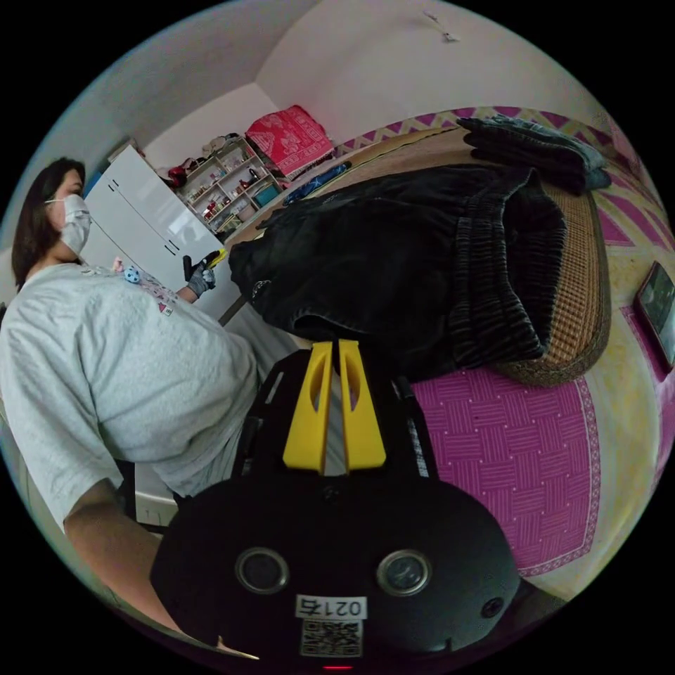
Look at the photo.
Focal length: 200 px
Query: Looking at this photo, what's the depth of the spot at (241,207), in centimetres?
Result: roughly 259.5 cm
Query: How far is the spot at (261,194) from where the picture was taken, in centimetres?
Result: roughly 257.5 cm
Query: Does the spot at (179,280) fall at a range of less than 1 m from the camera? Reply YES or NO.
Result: NO
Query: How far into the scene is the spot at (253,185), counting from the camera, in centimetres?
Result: roughly 242.6 cm
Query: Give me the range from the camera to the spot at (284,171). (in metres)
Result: roughly 2.252 m
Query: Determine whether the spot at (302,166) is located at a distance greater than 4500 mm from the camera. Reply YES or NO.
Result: NO
